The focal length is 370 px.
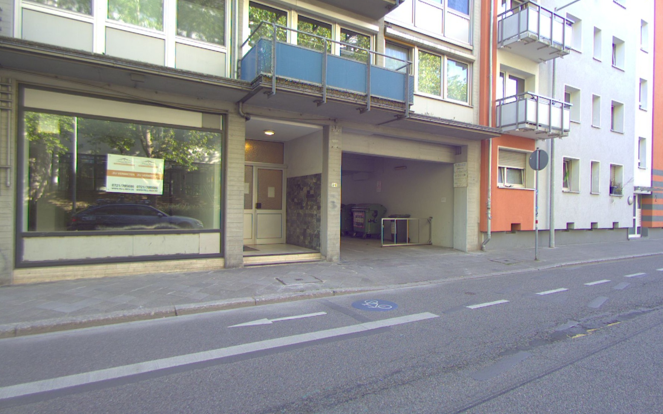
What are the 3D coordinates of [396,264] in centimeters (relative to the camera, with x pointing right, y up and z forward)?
(161, -136, 921)

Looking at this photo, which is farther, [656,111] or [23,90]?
[656,111]

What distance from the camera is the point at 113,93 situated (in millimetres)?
7105

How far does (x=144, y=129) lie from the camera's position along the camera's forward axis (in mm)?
8044

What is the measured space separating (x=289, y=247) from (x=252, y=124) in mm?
3203

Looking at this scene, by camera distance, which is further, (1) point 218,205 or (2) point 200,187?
(2) point 200,187

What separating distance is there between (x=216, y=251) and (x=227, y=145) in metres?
2.28

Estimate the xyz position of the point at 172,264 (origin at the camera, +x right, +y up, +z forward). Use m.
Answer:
(-3.29, -1.13, 7.64)

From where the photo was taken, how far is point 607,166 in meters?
17.4

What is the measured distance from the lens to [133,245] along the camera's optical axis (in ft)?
24.0

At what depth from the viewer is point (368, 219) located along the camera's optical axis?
15333 mm

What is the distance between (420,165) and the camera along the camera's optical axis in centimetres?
1410

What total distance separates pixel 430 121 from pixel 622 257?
7610 mm

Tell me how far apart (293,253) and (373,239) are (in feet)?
17.6

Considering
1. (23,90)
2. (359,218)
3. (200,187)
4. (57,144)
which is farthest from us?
(359,218)

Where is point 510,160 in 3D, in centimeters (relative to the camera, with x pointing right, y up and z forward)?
(652, 164, 1359)

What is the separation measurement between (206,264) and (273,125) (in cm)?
381

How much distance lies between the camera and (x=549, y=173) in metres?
14.0

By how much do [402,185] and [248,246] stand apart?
7.45m

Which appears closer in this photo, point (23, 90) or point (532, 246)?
point (23, 90)

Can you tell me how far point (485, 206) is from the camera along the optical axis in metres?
12.1

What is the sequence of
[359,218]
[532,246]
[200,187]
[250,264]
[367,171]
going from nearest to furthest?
1. [250,264]
2. [200,187]
3. [532,246]
4. [359,218]
5. [367,171]

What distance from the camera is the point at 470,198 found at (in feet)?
40.5
